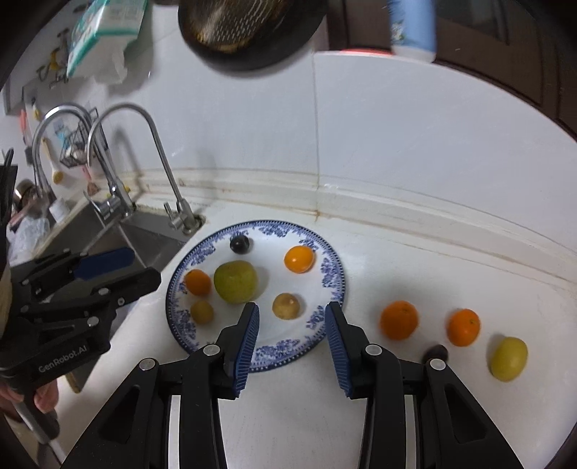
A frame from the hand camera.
I'd like to know how much farther the spot at (372, 171) is than the blue-patterned white plate at (334, 285) from where the camera is. Use inches. Answer in JSON.
Answer: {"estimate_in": 1.7}
How far from the camera would you say the spot at (303, 111) is? Use inches. Answer in JSON.
Answer: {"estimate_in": 10.3}
Tell me the distance from the camera to the spot at (417, 303). Use inches. Answer in JSON.
Answer: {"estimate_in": 8.9}
Looking at this photo, is the spot at (348, 430) farther from the camera than the spot at (274, 162)? Answer in JSON.
Answer: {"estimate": false}
Could you estimate how far the spot at (220, 373) is from the camera? Use inches. Answer in JSON.
Answer: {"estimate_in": 2.7}
i need the depth for the spot at (157, 416)
Use inches. Answer in JSON.
Answer: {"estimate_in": 1.7}
Between the blue-patterned white plate at (334, 285) and the spot at (348, 430), how far is it? Use inches. Answer in JSON.
Answer: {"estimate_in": 6.2}
